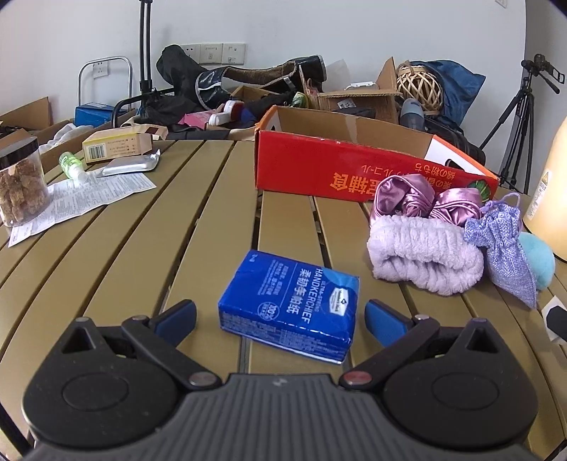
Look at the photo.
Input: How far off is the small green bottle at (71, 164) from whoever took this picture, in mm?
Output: 294
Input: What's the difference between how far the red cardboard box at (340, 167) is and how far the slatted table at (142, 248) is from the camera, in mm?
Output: 74
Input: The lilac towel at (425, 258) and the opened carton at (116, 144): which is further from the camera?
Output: opened carton
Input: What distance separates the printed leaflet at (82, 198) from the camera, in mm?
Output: 261
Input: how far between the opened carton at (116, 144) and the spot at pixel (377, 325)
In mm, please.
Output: 445
